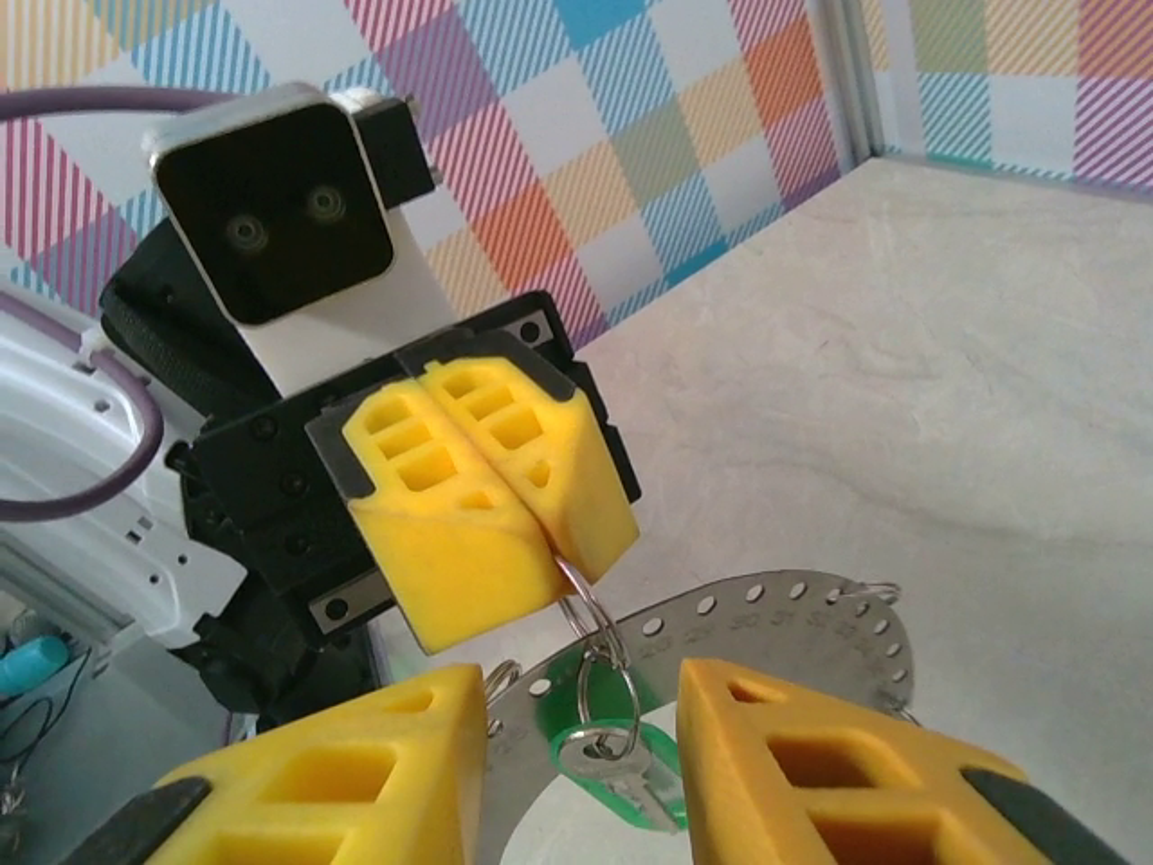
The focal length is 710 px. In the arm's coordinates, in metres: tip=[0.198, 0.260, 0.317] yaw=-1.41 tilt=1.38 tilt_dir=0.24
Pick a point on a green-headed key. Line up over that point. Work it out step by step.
Green-headed key: at (604, 743)
Where the gripper would land: below the picture
Offset right in the picture ≈ -0.014 m
Offset up in the picture ≈ 0.020 m
Picture right, in the arm's axes = (cos(yaw), sin(yaw)) = (cos(-1.41), sin(-1.41)) = (0.160, -0.987)
Picture up, in the arm's axes = (-sin(yaw), cos(yaw)) = (0.987, 0.160)
Move = offset right × picture right + offset up × picture up = -0.014 × (0.160, -0.987) + 0.020 × (0.987, 0.160) = (0.018, 0.017) m
New position = tip + move = (0.198, 0.260) + (0.018, 0.017) = (0.216, 0.277) m
Distance to move = √(0.018² + 0.017²) = 0.025 m
Lined up to begin with (within 0.02 m)? 0.025 ≥ 0.02, so no
